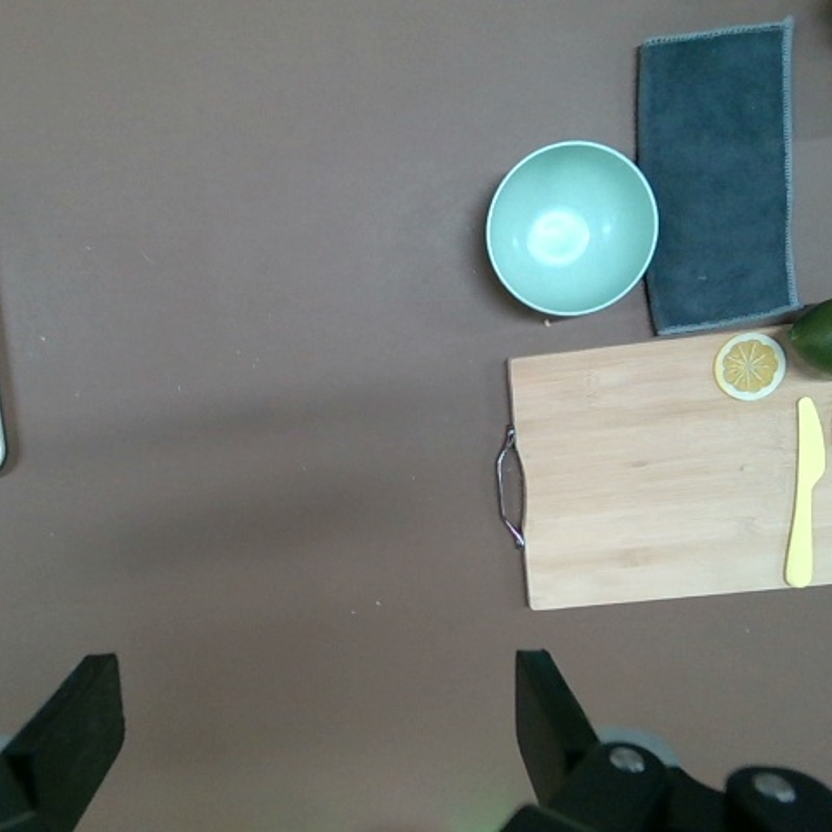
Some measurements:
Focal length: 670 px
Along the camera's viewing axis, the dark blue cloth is 0.546 meters out.
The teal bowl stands 0.041 meters high.
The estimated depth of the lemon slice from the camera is 0.570 meters.
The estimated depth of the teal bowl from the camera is 0.564 meters.
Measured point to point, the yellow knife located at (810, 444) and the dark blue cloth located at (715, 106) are 0.299 meters apart.
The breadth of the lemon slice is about 0.060 meters.
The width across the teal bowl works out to 0.133 meters.
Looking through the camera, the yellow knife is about 0.580 meters away.
